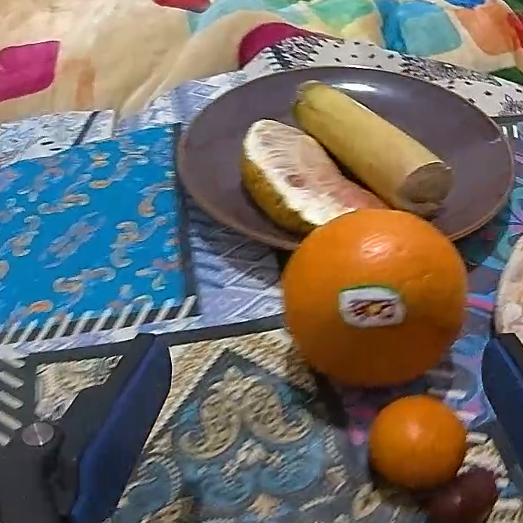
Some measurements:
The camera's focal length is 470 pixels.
Q1. Tell me how wide the large orange near [374, 286] is. Answer in centimeters. No need to be exact.
A1. ~6 cm

Q2. which is nearer, the large orange near [374, 286] or the dark purple plate
A2. the large orange

